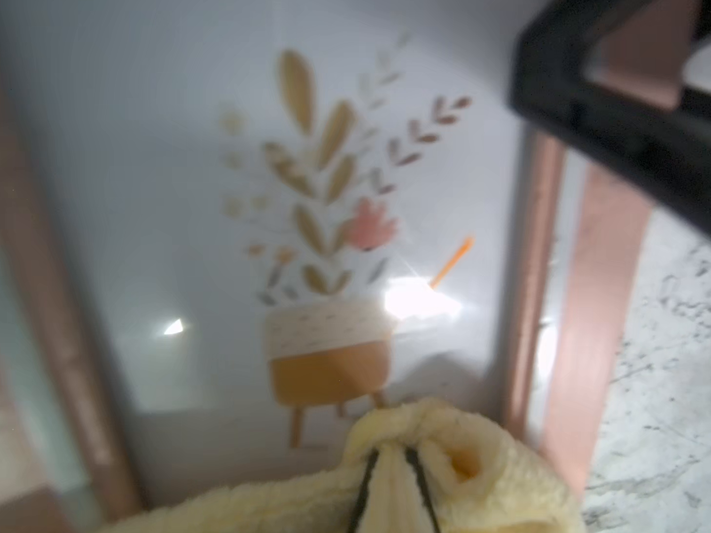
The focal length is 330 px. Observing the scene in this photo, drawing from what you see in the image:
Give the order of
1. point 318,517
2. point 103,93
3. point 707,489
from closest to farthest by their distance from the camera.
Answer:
point 103,93
point 318,517
point 707,489

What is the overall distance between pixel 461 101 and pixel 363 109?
0.83 inches

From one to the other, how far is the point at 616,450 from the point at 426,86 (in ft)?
0.46

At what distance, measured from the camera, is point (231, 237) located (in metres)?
0.07

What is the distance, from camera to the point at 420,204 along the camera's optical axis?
74mm

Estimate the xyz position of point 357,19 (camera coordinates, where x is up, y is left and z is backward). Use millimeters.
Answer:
(43, -1, -62)

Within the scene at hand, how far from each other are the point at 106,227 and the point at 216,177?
0.074 ft

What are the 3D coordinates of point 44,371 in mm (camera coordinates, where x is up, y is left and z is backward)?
(-20, 63, -72)

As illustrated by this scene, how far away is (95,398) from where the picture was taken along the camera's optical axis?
0.08 m

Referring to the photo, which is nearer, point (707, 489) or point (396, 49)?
point (396, 49)

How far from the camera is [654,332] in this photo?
100 millimetres

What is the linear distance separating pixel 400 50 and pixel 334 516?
103mm

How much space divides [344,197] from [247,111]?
24 millimetres

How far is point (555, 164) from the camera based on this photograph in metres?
0.07

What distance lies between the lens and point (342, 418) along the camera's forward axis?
0.290 feet

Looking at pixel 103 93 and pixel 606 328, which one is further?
pixel 606 328

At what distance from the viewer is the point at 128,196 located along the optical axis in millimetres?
67

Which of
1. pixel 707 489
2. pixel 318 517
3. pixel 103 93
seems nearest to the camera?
pixel 103 93

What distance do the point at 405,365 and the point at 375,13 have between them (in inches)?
2.91

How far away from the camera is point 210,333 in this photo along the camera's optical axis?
76 millimetres

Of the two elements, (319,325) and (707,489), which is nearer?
(319,325)

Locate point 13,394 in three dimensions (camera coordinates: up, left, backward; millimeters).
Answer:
(-25, 69, -73)

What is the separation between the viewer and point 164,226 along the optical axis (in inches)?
2.71
